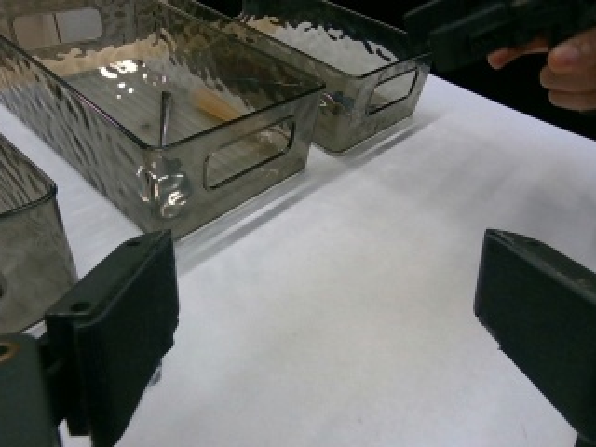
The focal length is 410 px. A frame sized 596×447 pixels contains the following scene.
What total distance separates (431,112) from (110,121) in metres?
0.367

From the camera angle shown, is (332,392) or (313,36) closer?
(332,392)

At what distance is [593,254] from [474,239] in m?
0.102

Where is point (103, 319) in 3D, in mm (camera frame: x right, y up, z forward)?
(-32, -16, 65)

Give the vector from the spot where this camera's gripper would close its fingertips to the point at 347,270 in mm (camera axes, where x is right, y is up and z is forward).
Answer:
(24, -24, 159)

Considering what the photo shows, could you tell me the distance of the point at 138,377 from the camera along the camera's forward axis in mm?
78

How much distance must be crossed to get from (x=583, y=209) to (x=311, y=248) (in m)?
0.271

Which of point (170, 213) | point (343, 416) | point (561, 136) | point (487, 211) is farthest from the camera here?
point (561, 136)

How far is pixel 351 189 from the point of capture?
1.119ft

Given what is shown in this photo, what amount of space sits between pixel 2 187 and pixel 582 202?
46.8 centimetres

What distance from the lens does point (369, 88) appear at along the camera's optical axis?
34.5 centimetres

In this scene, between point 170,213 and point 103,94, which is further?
point 103,94

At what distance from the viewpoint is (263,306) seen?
24.2cm

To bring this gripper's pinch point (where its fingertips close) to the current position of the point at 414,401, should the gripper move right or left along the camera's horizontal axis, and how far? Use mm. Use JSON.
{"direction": "right", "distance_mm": 52}

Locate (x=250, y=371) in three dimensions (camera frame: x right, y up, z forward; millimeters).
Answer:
(-25, -78, 211)

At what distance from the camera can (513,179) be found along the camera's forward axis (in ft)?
1.287

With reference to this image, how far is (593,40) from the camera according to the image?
22.7cm

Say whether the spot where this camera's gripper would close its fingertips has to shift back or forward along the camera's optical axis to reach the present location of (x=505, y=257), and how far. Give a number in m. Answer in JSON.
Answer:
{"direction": "back", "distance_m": 0.023}

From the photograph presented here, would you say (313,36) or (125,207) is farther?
(313,36)

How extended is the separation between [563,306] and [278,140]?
1.005 feet

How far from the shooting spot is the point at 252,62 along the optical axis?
34.2 cm

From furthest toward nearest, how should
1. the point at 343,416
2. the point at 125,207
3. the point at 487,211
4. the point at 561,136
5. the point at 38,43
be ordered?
the point at 561,136, the point at 38,43, the point at 487,211, the point at 125,207, the point at 343,416

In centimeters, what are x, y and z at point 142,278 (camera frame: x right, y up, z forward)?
(-3.1, -1.1, 8.0)

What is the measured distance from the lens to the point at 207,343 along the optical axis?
0.718ft

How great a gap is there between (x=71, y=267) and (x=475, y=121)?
445 millimetres

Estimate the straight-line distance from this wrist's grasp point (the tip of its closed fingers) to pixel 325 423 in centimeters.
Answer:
12.4

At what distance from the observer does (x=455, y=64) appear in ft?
0.758
